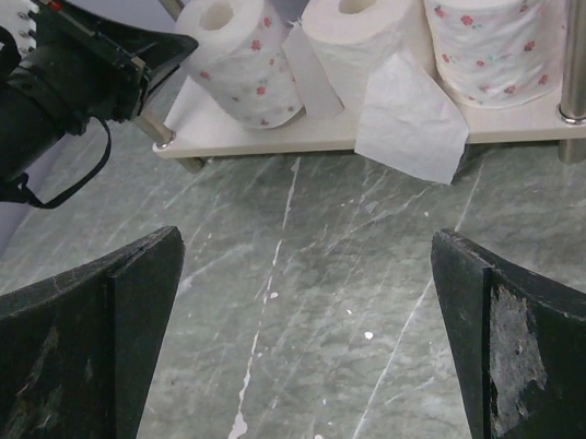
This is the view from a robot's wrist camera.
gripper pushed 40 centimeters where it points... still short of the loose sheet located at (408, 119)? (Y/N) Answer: N.
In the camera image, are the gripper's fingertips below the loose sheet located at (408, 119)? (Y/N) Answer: Y.
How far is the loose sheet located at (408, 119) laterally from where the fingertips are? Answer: Right by 7.8 centimeters.
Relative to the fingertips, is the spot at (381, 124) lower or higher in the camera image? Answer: Higher.
